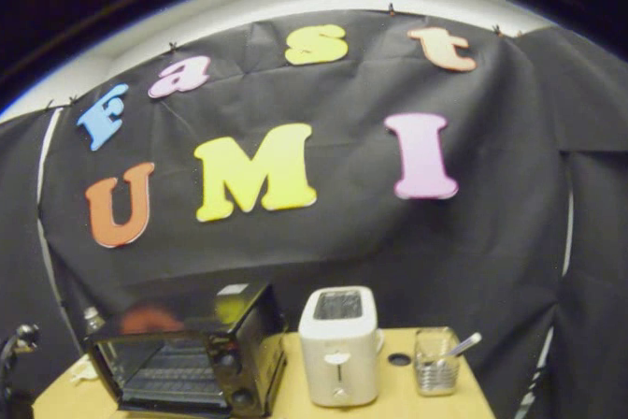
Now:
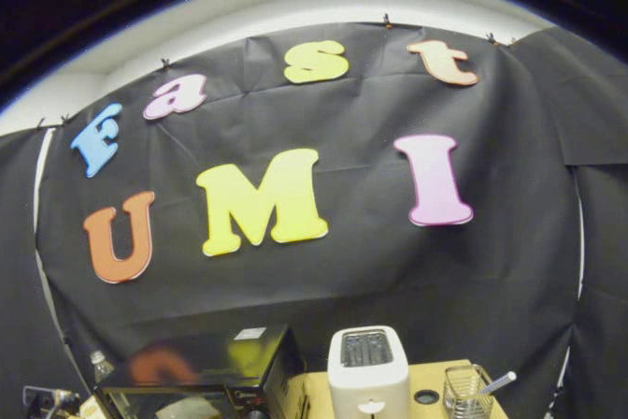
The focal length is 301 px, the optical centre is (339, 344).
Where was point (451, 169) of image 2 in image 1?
[439, 147]
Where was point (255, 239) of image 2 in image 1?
[246, 206]
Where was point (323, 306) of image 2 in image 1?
[307, 269]
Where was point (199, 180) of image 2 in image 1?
[197, 151]
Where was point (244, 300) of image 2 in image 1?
[232, 263]
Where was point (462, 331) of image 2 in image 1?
[442, 301]
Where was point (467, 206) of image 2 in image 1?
[453, 181]
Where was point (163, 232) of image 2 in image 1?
[160, 199]
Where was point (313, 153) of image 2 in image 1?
[307, 128]
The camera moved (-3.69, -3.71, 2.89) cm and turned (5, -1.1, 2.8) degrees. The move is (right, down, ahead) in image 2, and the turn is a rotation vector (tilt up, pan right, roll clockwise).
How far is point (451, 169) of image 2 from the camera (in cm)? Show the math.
Same point in image 1: (439, 147)
Lens distortion: too large to triangulate
Estimated depth ≈ 59.8 cm
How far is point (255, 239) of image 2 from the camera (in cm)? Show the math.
Same point in image 1: (246, 206)
Lens distortion: too large to triangulate
Estimated depth ≈ 72.7 cm
